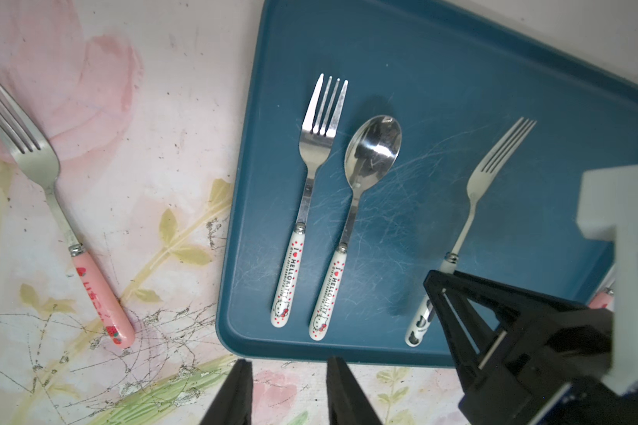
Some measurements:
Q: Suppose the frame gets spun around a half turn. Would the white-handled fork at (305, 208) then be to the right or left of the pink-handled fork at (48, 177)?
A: left
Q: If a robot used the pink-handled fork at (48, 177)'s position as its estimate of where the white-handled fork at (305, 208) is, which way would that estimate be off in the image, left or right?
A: left
